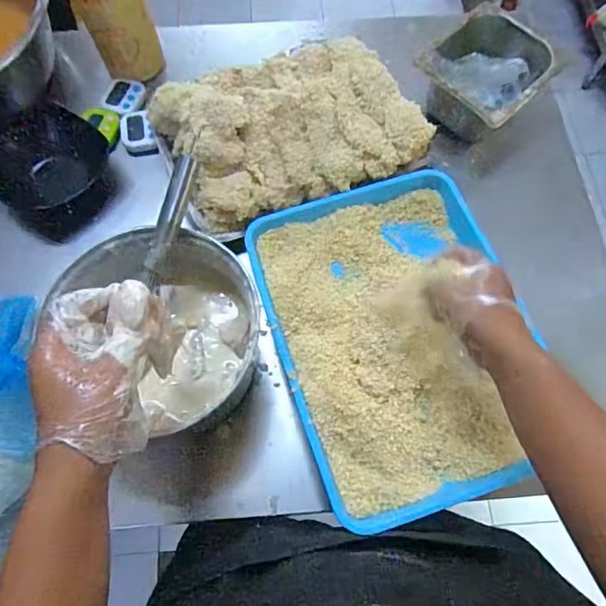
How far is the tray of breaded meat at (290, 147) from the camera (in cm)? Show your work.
Endpoints: (196, 212), (434, 125)
Actual size ~ 35.7 cm
Size in pixels = sqrt((434 - 196)**2 + (212 - 125)**2) = 253 px
Focal length ~ 480 px
Distance from the camera = focal length * actual size / size in pixels = 480 * 35.7 / 253 = 67.7 cm
